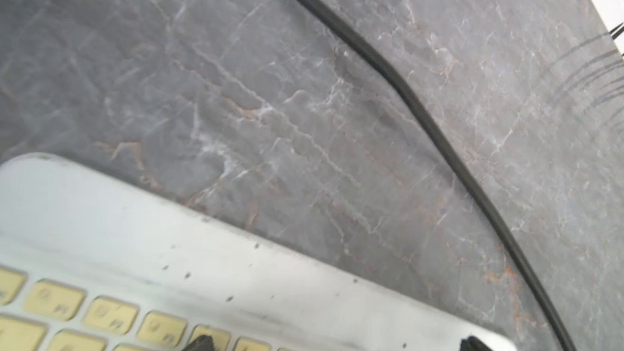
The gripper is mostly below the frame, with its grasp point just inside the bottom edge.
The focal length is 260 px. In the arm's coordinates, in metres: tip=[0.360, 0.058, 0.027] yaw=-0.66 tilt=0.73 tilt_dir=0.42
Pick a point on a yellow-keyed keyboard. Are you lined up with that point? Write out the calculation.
Yellow-keyed keyboard: pixel (72, 341)
Going straight down, the gripper lands at: (320, 328)
Error right in the picture ≈ -0.086 m
Error up in the picture ≈ 0.005 m (as if seen from straight overhead; perspective puts the point's pixel below the landing spot)
Picture right, in the arm's axes = (cos(yaw), sin(yaw)) = (cos(-0.66), sin(-0.66)) = (0.790, -0.613)
Picture up, in the arm's axes = (-sin(yaw), cos(yaw)) = (0.613, 0.790)
Move = error right * picture right + error up * picture up = -0.086 * (0.790, -0.613) + 0.005 * (0.613, 0.790) = (-0.065, 0.057) m
Target = tip + move = (0.360, 0.058) + (-0.065, 0.057) = (0.295, 0.115) m
Length of the move = sqrt((-0.065)^2 + 0.057^2) = 0.086 m
Lined up (within 0.02 m)? 0.086 >= 0.02, so no
